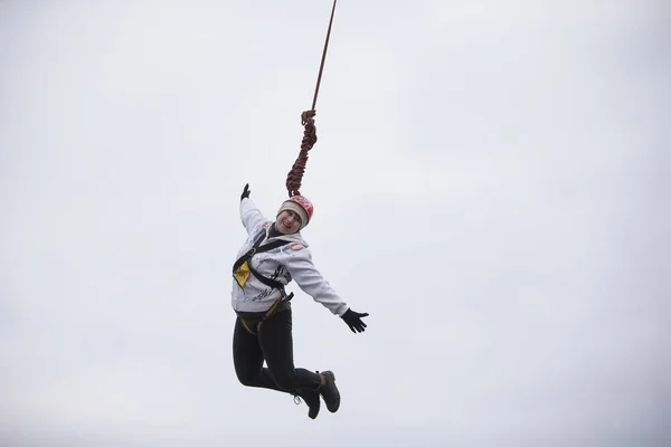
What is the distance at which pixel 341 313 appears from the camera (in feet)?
23.8

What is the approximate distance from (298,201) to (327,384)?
2.15 metres

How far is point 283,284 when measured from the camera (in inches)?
298

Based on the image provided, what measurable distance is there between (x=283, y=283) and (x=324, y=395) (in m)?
1.55

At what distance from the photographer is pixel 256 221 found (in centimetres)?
802

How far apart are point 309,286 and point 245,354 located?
1.17m

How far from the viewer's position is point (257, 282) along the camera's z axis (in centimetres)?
745

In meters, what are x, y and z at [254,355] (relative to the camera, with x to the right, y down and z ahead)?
(-0.87, 1.42, 7.91)

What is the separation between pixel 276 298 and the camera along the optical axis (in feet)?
24.6

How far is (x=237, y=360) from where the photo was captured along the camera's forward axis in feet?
25.9

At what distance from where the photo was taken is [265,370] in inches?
320

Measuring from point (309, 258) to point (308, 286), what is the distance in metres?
0.29

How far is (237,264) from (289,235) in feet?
1.97

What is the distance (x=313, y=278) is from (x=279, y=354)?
90 cm

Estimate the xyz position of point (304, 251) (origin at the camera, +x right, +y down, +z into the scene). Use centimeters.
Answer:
(-31, 29, 741)

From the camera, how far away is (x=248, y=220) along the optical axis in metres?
8.12

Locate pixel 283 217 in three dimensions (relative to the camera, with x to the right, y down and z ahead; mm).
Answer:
(-531, -63, 7543)

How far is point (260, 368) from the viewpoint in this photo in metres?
8.02
